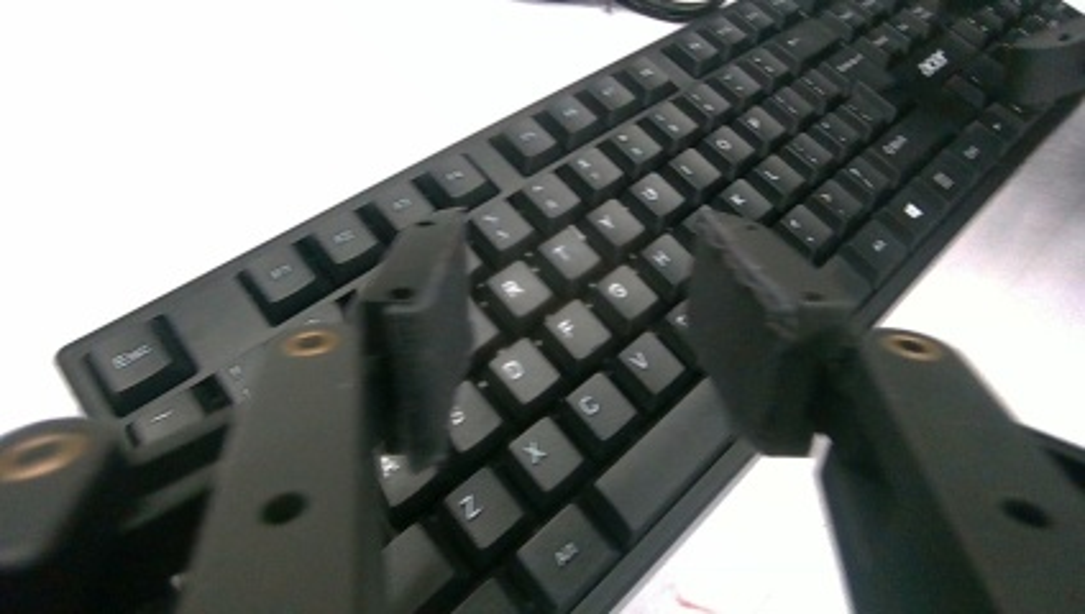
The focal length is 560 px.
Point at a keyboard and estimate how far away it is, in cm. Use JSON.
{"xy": [756, 121], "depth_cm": 19.7}
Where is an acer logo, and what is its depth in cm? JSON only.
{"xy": [932, 65], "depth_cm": 23.7}
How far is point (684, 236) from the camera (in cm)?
16.9
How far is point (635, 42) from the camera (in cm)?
24.7
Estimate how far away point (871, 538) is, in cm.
6.6
